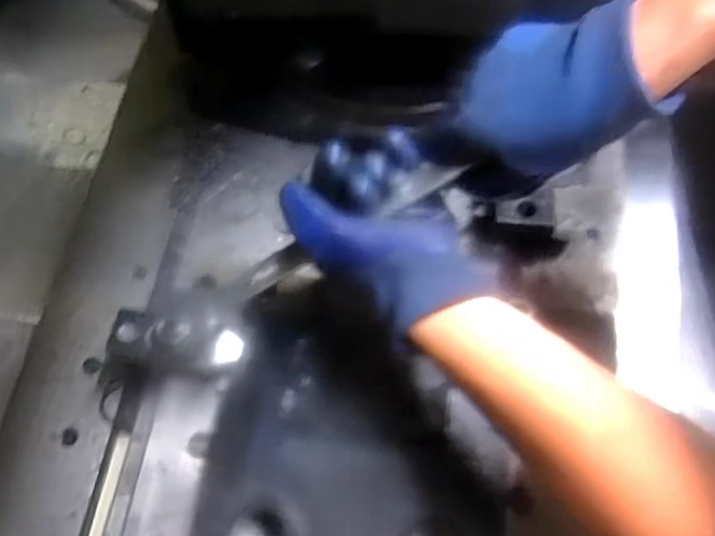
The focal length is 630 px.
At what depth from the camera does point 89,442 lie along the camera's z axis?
1.645 ft

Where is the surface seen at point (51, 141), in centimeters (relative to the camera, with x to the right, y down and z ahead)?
(-56.3, -22.9, 119.1)

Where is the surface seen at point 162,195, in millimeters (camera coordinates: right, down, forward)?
(-184, -66, 602)

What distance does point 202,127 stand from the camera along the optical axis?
64.0 cm

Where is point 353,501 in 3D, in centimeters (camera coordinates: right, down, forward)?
(-0.3, 16.4, 43.1)

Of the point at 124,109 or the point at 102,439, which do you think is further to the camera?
the point at 124,109

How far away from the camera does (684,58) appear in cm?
33.0

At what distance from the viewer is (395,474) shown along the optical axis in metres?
0.44

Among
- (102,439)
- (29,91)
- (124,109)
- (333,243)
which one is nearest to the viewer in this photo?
(333,243)

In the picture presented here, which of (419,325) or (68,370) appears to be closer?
(419,325)

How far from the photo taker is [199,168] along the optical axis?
61.9 cm

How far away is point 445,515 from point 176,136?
0.43m

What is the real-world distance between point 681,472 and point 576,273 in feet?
0.95

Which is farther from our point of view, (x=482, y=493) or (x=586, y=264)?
(x=586, y=264)

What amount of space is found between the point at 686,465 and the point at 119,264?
46.7 cm

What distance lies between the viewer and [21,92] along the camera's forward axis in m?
1.35

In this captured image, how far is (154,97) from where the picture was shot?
63.2cm

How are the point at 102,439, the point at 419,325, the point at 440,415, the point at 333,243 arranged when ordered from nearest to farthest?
the point at 419,325 → the point at 333,243 → the point at 440,415 → the point at 102,439

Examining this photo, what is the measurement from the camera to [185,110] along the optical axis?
63.9 cm

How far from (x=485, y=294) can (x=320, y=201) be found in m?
0.12

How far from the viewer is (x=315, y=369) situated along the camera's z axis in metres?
0.47

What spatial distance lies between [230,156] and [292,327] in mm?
225

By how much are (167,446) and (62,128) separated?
920 millimetres
